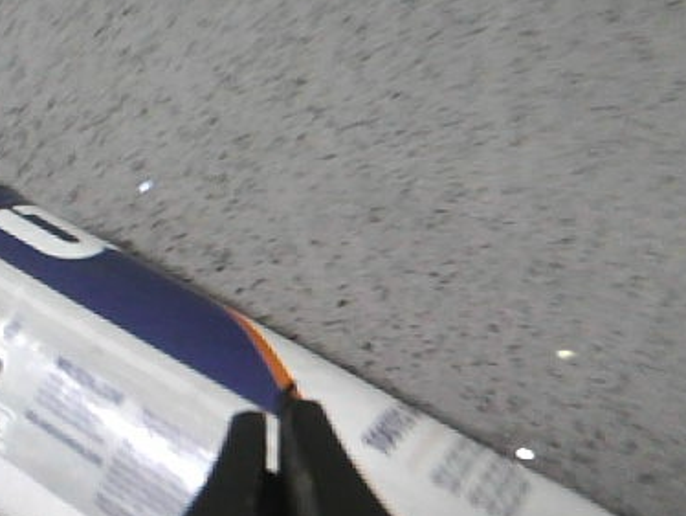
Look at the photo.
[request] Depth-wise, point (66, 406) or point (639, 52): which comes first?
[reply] Point (66, 406).
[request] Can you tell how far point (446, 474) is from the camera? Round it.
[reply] 0.21m.
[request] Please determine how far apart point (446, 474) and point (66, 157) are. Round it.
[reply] 0.18m.
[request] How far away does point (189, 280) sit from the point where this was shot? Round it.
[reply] 0.29m.
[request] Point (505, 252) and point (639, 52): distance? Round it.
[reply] 0.09m.
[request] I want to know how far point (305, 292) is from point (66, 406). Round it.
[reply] 0.10m.
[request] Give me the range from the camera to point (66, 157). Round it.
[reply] 0.32m.
